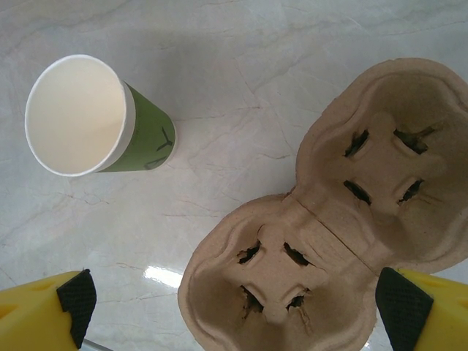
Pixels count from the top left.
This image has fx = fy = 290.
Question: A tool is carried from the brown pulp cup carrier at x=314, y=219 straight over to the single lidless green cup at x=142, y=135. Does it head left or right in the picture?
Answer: left

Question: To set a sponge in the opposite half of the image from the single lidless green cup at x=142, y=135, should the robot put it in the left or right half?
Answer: right

